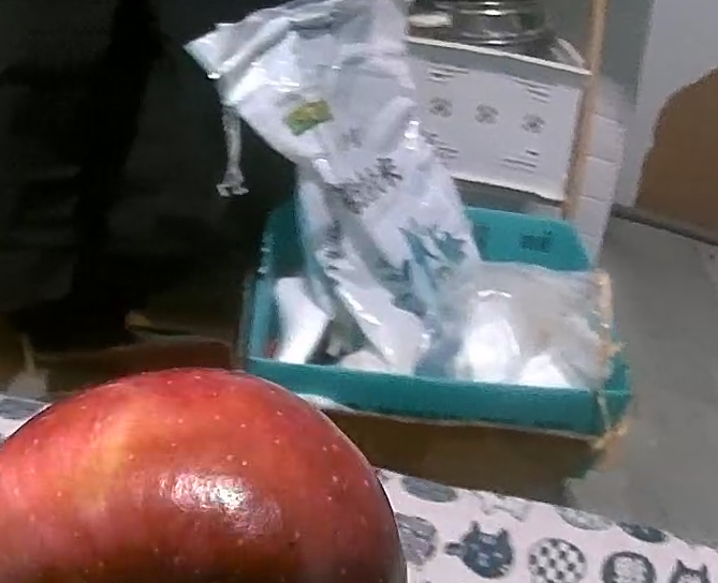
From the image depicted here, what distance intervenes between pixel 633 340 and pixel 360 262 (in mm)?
852

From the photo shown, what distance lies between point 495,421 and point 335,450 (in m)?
0.494

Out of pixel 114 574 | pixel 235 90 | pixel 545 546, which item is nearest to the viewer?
pixel 114 574

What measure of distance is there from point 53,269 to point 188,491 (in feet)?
2.037

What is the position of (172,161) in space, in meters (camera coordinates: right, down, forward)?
(-0.183, -0.137, 0.651)

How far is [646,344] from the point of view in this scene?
4.080 ft

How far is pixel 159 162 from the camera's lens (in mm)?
656

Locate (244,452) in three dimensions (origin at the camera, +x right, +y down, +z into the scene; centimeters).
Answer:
(-1.5, 2.1, 8.4)

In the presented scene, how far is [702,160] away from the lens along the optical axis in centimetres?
152.5

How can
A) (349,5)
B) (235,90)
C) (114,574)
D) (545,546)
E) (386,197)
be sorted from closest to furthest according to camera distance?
(114,574)
(545,546)
(235,90)
(349,5)
(386,197)

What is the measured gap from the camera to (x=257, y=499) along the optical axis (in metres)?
0.081

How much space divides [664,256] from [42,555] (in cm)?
167.8

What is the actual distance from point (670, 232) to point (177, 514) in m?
1.803

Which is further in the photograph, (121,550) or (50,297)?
(50,297)

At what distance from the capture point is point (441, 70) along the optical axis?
2.322ft

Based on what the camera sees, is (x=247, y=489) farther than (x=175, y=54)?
No

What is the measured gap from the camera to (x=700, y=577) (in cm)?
38.1

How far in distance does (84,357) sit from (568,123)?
2.295 ft

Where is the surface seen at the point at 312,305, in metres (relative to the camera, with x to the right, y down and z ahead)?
(-0.045, 0.014, 0.648)

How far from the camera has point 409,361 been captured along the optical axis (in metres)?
0.598

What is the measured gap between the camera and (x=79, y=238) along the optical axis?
65.2 centimetres

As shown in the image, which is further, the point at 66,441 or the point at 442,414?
the point at 442,414

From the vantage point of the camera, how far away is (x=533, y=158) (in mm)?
756
